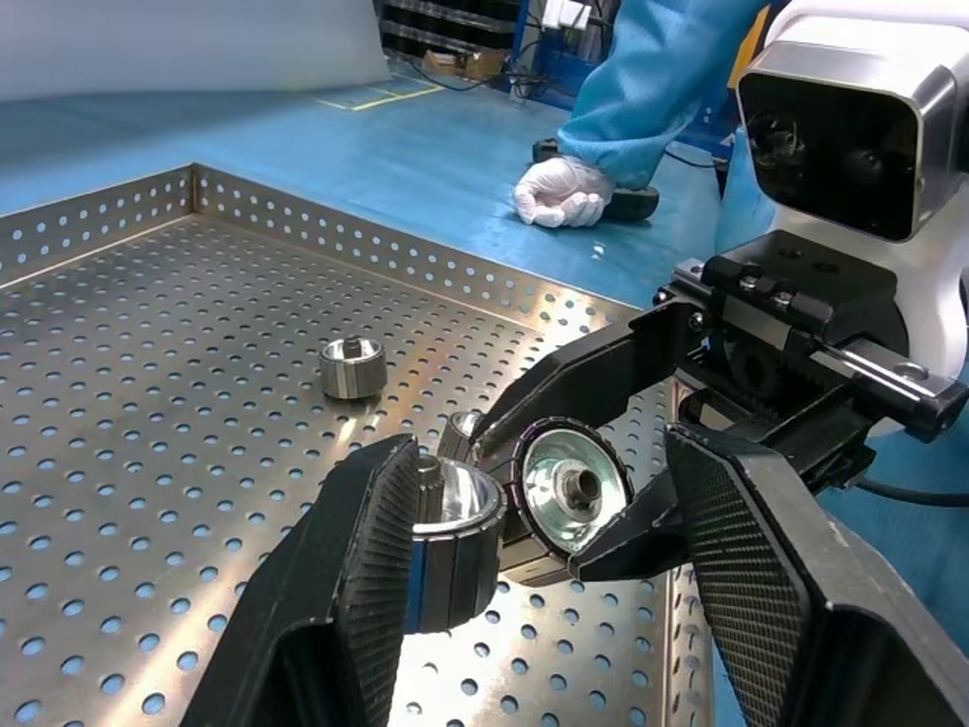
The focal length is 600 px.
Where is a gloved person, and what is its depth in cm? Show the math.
Location: (565, 193)
Opposite edges: (588, 77), (679, 131)
Span in pixels = √((679 - 588)² + (131 - 77)²) = 106 px
Real span ≈ 11.5 cm
Depth = focal length · real span / span in pixels = 600 · 11.5 / 106 = 65.1 cm
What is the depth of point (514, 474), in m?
0.13
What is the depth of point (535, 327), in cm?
44.6
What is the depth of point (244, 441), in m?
0.29
